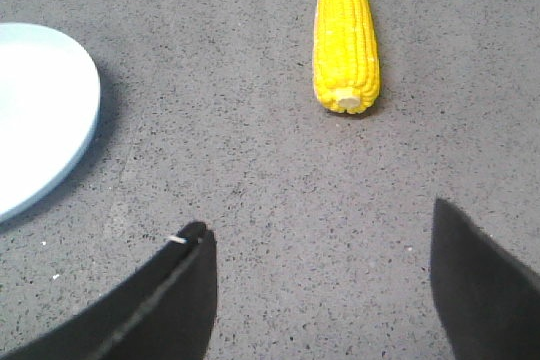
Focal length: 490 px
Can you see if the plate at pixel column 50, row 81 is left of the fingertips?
Yes.
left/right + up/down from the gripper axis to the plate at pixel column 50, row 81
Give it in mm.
Left: 223 millimeters / down: 43 millimeters.
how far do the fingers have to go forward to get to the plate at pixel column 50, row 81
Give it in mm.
292 millimeters.
